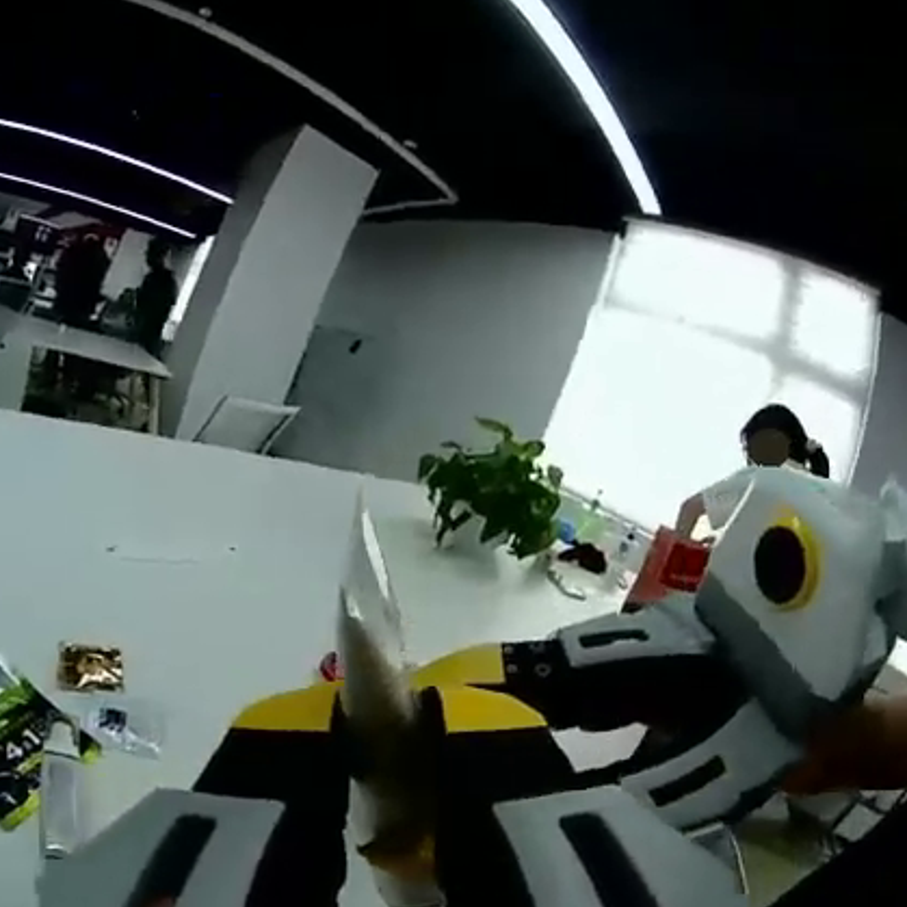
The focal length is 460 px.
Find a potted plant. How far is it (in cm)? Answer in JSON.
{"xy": [501, 488], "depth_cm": 102.7}
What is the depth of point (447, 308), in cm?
318.8
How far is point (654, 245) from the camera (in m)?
2.25
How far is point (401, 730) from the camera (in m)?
0.08
